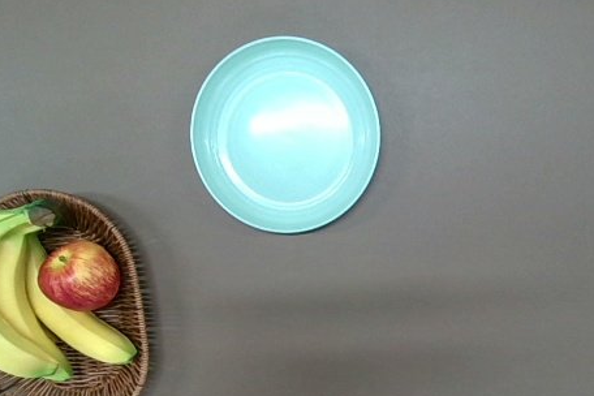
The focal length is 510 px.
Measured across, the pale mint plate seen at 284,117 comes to 0.198 metres.
